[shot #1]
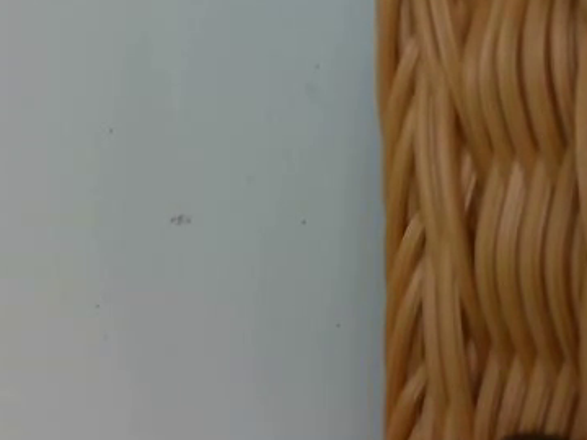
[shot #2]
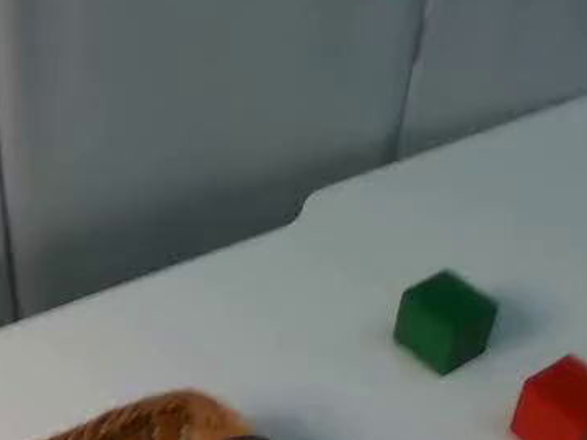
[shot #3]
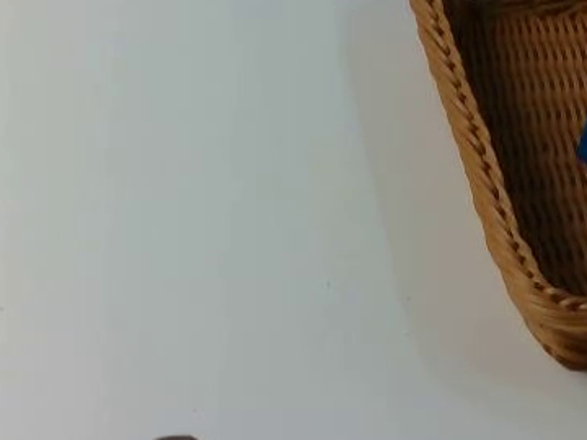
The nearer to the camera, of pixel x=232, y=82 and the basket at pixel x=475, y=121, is the basket at pixel x=475, y=121.
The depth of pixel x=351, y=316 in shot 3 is 490mm.
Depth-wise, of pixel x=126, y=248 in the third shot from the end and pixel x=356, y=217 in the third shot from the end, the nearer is pixel x=126, y=248 in the third shot from the end.
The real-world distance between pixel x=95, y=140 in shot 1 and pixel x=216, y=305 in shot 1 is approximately 57mm.
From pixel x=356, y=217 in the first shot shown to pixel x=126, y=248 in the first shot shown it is 76mm.
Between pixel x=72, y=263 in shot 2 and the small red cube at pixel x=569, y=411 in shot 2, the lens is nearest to the small red cube at pixel x=569, y=411 in shot 2.
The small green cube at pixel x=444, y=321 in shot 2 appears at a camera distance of 722mm.
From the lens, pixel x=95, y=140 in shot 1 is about 258mm away.
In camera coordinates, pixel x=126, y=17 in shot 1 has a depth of 263mm.
